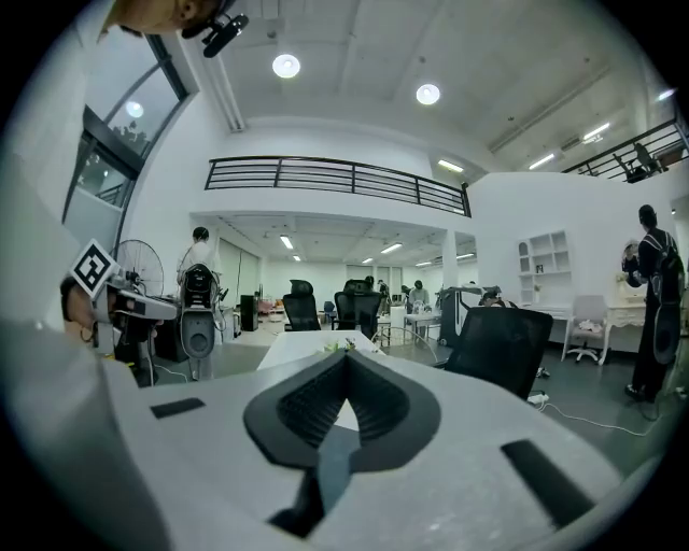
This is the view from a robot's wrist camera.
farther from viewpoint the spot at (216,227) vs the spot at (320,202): spot at (216,227)
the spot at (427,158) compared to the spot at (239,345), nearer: spot at (239,345)
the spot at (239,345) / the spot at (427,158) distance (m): 6.49
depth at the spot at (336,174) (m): 3.09
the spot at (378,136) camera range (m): 3.45
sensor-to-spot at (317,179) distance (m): 3.02
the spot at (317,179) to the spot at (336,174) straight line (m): 0.42
